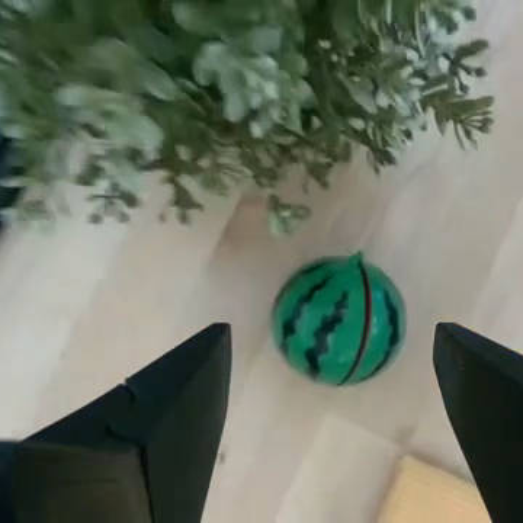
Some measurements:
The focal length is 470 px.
Give me the range from the camera to the bushy potted plant. 11.8 cm
Is the round green toy watermelon's width under 3 cm? no
Length of the straight line joining the bushy potted plant at x=205, y=93 and the round green toy watermelon at x=337, y=320? 11.3 cm
